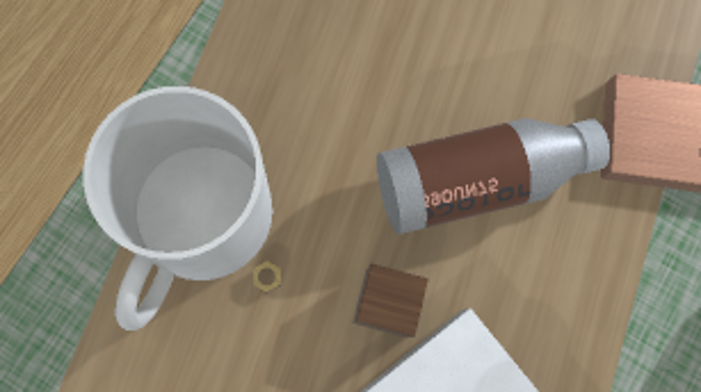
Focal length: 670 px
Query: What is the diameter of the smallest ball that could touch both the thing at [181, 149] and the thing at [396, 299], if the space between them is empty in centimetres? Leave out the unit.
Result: 6
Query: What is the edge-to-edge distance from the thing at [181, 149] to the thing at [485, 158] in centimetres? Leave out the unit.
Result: 7
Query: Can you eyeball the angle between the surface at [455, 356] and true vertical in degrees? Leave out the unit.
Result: 90
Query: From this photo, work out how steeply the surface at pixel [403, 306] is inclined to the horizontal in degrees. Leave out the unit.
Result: 0
